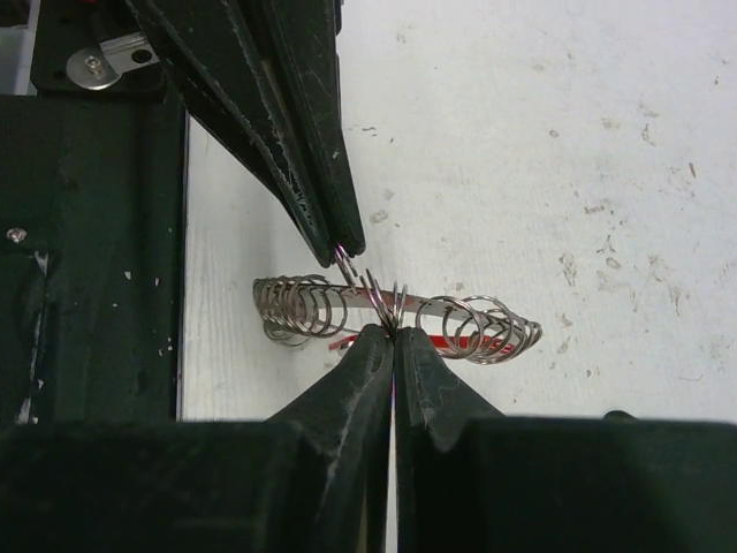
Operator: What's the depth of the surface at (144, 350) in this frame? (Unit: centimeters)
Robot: It's about 25.8 centimeters away.
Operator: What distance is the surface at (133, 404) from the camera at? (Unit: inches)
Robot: The depth is 9.8 inches.
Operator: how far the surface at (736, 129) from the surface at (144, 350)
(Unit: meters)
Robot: Around 0.444 meters, point to point.
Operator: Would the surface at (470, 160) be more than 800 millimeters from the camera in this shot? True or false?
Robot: false
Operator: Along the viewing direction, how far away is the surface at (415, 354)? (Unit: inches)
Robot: 4.4 inches.
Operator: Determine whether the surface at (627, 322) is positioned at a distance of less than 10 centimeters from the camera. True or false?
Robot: false
